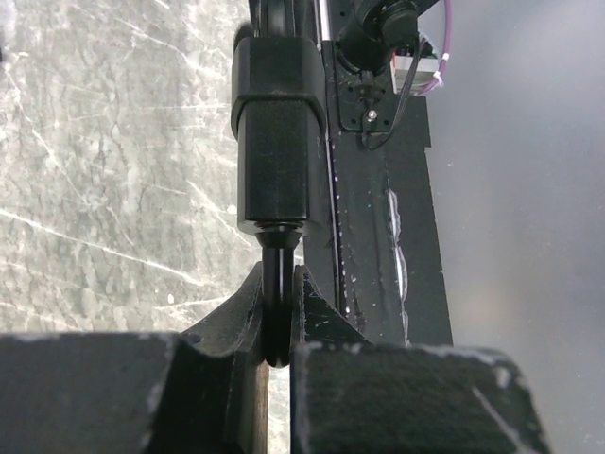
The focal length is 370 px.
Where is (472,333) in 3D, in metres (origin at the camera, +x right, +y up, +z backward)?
(0.188, -0.115, -0.405)

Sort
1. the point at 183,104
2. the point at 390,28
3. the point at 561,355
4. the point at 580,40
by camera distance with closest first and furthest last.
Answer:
the point at 390,28, the point at 183,104, the point at 561,355, the point at 580,40

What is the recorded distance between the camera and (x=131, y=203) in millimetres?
365

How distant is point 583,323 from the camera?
43.7cm

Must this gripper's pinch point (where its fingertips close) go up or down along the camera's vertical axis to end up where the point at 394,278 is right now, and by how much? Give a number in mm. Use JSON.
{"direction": "down", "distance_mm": 36}

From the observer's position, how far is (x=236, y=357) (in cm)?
6.0

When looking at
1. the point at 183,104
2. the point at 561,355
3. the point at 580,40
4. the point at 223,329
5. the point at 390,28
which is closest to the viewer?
the point at 223,329

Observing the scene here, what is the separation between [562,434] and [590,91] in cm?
44.6

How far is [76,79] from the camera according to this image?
377 mm

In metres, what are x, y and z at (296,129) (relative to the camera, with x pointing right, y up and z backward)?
(-0.001, 0.025, -0.093)

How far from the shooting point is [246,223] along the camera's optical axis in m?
0.094

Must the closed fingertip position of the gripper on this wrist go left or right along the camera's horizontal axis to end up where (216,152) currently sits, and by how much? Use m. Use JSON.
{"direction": "left", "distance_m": 0.084}

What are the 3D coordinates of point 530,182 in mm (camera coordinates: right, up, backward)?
(288, 59, -459)

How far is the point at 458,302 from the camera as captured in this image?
1.342 feet

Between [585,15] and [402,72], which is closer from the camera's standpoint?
[402,72]

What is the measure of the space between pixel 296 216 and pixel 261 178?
0.042 ft

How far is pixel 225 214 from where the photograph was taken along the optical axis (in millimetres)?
381

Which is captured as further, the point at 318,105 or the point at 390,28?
the point at 390,28

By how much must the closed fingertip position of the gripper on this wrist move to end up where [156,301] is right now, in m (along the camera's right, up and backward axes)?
(-0.133, -0.051, -0.203)

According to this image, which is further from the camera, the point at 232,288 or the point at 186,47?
the point at 186,47

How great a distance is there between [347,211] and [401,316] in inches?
4.96

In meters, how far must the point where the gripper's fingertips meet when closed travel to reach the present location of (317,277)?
0.244

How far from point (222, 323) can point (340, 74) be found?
1.312ft

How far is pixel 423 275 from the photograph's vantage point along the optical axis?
1.333 feet

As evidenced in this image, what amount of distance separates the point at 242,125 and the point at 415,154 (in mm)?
375

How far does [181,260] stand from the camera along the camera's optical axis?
36.4cm

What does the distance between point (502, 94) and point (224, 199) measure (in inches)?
15.03
